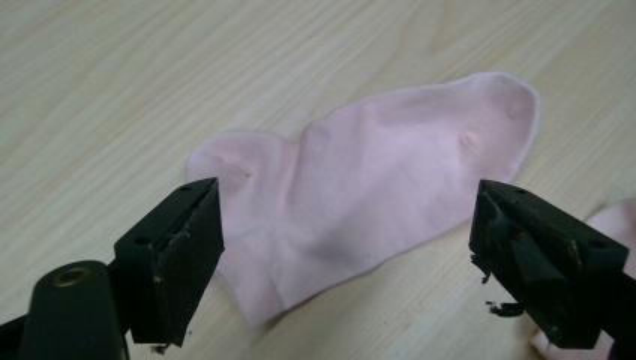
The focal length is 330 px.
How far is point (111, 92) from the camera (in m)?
0.187
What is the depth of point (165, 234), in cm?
6.8
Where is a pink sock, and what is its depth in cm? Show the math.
Pixel: (338, 198)
Edges: (340, 110), (410, 248)
Apparent size = sqrt((410 - 340)^2 + (248 - 110)^2) = 155 px
Physical size: about 8.3 cm
Depth = focal length * physical size / apparent size = 330 * 8.3 / 155 = 17.7 cm
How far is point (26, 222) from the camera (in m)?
0.165
